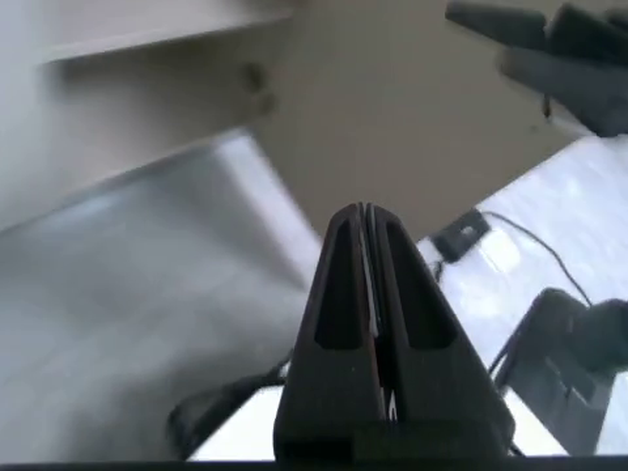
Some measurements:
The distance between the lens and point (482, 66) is 525 mm.
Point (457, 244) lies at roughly 1104 mm from the camera.
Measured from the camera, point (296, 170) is 849 mm away.
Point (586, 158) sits 1823 mm from the camera.
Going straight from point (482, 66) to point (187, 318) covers 642 mm.
